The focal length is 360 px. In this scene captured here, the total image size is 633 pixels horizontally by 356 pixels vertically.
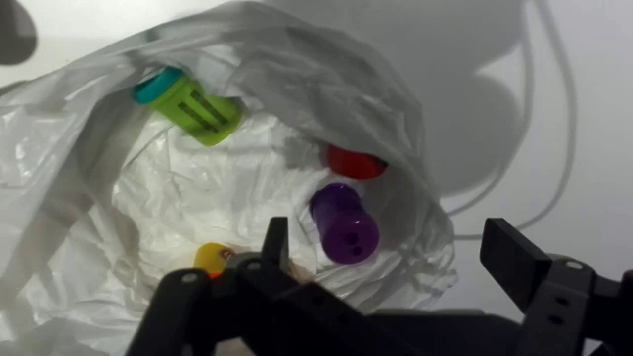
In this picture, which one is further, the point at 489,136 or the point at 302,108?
the point at 489,136

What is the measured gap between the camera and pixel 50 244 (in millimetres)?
247

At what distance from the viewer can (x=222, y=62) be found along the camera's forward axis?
194 millimetres

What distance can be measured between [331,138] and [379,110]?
0.035 metres

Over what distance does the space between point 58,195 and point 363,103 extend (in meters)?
0.205

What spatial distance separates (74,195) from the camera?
0.245 meters

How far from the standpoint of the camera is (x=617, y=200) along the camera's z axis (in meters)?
0.393

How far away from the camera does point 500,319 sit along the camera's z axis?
0.094 metres

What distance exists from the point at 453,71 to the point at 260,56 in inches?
6.59

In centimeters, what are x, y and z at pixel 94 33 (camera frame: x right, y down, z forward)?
(-14.3, -9.4, 23.2)

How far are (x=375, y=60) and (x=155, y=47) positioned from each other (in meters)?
0.122

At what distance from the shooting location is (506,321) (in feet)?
0.307

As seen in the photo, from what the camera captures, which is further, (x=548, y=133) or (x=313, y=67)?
(x=548, y=133)

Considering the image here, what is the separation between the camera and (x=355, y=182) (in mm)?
315

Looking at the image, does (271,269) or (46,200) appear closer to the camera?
(271,269)

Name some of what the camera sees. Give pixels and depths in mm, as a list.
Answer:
- teal-lidded green pot (201, 111): 225 mm
- purple pot (346, 228): 271 mm

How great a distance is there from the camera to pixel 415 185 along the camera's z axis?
270 millimetres

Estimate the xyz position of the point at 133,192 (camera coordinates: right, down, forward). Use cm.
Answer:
(-14.1, 0.9, 27.7)
